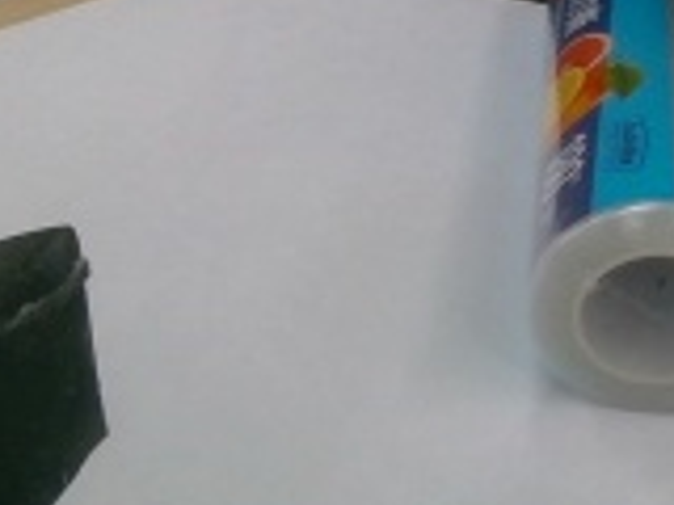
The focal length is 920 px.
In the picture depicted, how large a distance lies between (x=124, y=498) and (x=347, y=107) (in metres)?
0.208

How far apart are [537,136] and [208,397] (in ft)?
0.589

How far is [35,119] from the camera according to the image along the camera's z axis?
1.205ft

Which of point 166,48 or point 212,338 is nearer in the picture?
point 212,338

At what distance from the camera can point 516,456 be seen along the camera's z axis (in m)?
0.211

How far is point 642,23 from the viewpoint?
28.6 centimetres

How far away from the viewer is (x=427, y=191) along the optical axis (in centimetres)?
31.5

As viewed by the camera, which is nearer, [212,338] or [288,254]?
[212,338]

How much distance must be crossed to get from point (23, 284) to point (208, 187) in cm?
24.5

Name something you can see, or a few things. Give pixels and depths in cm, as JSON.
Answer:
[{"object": "roll", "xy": [638, 145], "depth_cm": 21.6}]

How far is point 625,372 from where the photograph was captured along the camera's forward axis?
21.3 centimetres

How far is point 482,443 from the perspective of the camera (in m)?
0.215

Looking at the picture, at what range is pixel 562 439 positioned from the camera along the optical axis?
0.215 m

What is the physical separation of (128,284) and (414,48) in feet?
0.684

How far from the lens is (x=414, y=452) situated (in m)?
0.213

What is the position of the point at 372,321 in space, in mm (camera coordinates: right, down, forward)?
(11, 19, 255)

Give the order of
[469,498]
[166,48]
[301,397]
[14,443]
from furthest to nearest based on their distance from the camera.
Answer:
[166,48] > [301,397] > [469,498] > [14,443]

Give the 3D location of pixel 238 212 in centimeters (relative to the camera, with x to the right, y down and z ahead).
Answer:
(-3.1, -1.3, 30.5)
